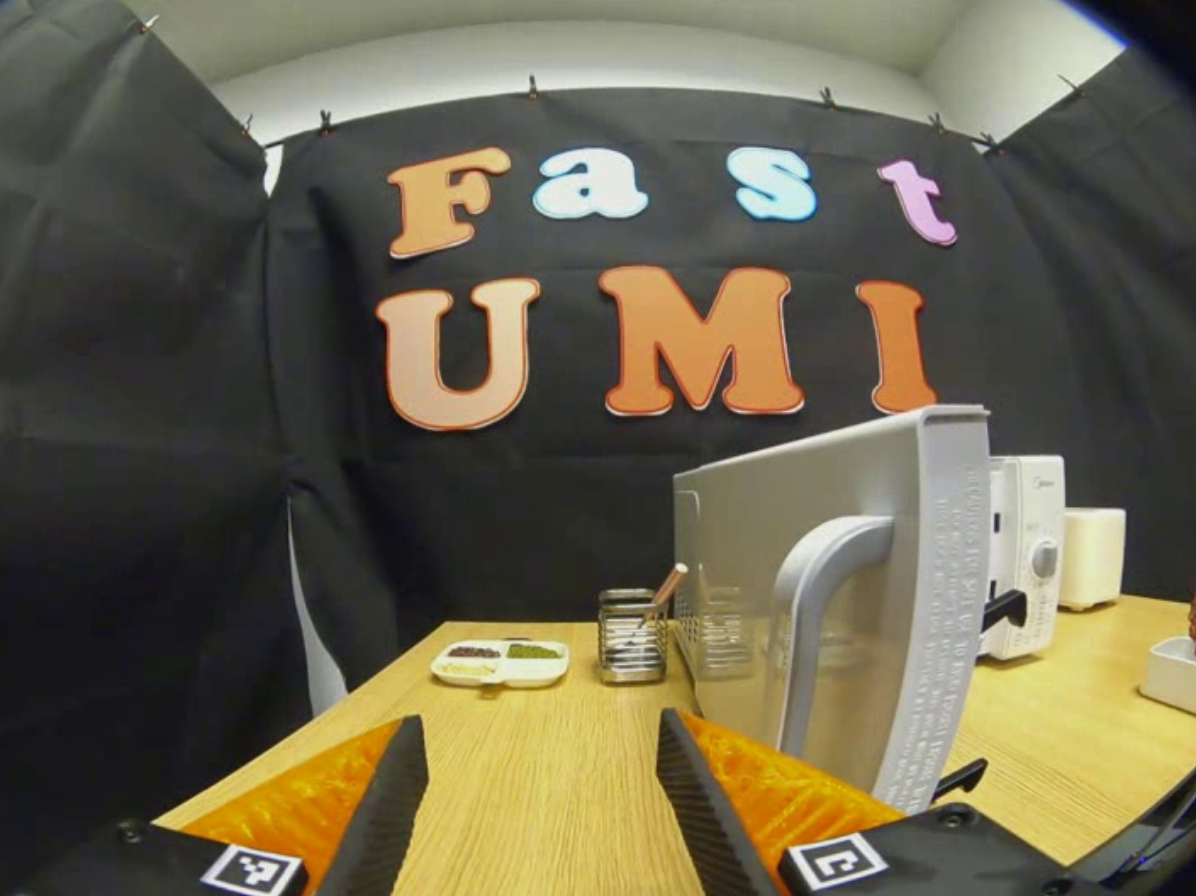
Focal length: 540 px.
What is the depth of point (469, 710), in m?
0.488
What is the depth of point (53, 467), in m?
0.491
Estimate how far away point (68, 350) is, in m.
0.520
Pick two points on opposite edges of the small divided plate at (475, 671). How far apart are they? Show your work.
Physical size ~ 16.2 cm
Edges: (433, 662), (569, 662)
Size in pixels = 569 - 433 = 136 px
